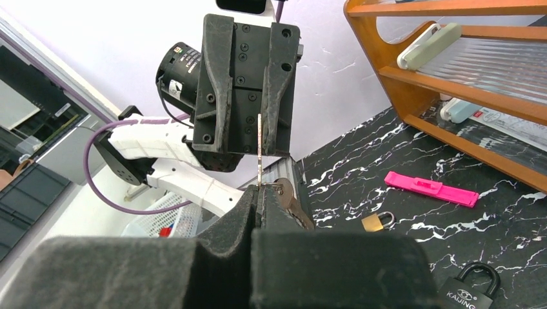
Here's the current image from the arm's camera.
To reach the horizontal middle of the picture, the black KAIJING padlock at (460,296) must slide left.
Which way the brass padlock at (369,224) moves to reach the black KAIJING padlock at (460,296), left or right in the image: right.
Relative to the brass padlock at (369,224), the black KAIJING padlock at (460,296) in camera depth is closer.
The black KAIJING padlock at (460,296) is the target; the vertical direction the brass padlock at (369,224) needs to travel in the image is down.
